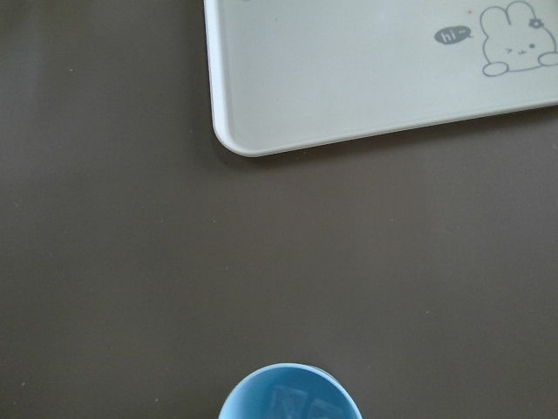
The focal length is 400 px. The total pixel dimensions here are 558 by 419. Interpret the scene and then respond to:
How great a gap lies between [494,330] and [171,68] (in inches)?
13.26

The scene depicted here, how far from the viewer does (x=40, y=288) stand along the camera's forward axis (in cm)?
33.5

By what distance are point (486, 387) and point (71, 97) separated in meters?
0.417

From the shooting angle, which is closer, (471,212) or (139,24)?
(471,212)

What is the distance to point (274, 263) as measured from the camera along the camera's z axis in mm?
308

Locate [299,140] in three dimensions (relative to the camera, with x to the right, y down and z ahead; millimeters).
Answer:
(16, -55, 327)

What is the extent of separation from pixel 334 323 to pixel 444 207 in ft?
0.384

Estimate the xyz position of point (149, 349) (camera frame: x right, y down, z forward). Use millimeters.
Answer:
(-99, 108, 307)

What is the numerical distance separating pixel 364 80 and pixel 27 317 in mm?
339

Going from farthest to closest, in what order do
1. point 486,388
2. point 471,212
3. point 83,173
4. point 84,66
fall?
point 84,66 > point 83,173 > point 471,212 > point 486,388

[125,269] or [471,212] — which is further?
[125,269]

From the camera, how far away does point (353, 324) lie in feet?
0.942

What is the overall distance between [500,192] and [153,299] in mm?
274

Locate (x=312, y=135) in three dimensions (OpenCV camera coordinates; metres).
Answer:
(0.026, -0.059, 0.327)

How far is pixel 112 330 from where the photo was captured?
12.44 inches

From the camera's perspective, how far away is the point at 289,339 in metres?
0.292

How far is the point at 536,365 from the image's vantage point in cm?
26.2

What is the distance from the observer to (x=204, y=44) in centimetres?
37.0

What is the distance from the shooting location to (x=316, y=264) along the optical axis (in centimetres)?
30.2

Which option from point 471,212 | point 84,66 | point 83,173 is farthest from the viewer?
point 84,66

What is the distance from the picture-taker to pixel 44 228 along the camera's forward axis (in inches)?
13.74

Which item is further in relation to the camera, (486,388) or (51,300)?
(51,300)

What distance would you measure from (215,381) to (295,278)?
0.094m
